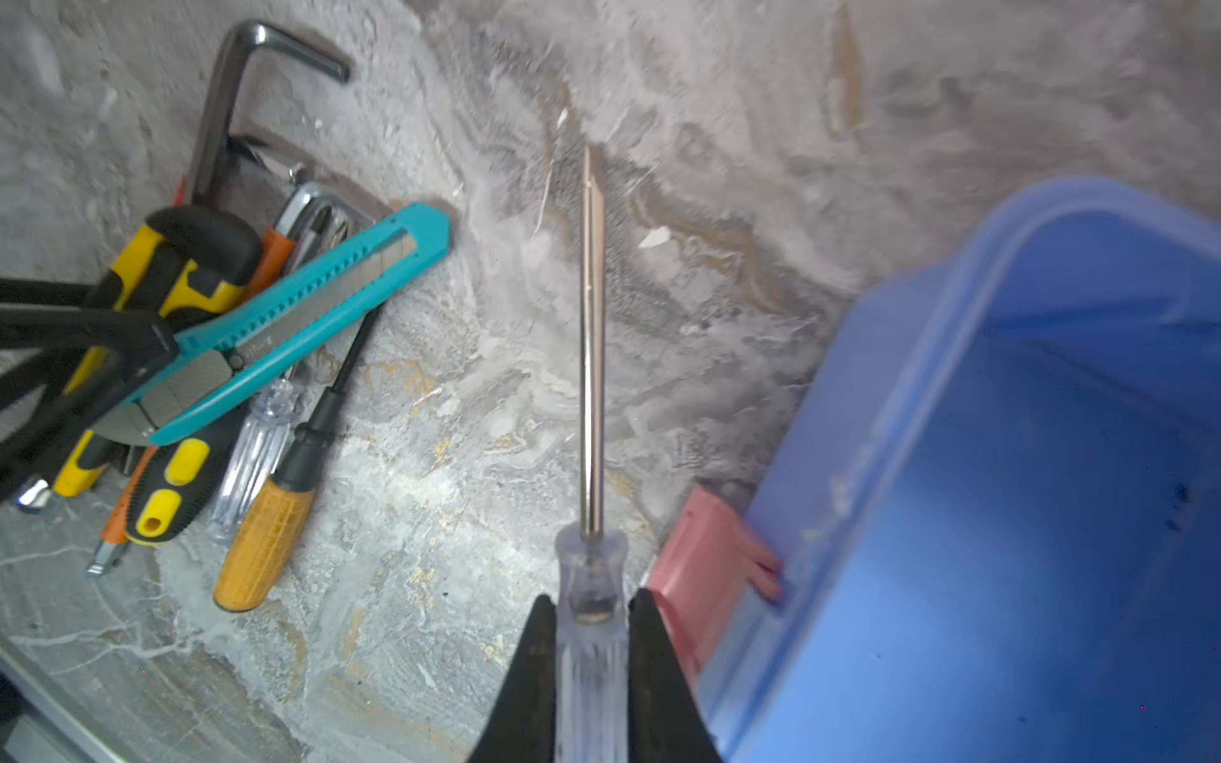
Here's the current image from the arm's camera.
What's the straight distance from the handle at column 269, row 533 over to the teal utility knife at column 235, row 353? Measure in centimetres. Just the number.
=> 7.2
Quick one: depth of the teal utility knife? Measure in centimetres. Just the number.
=> 17.5
Before I go further, how long is the teal utility knife? Measure in centimetres. Just the number.
=> 15.5
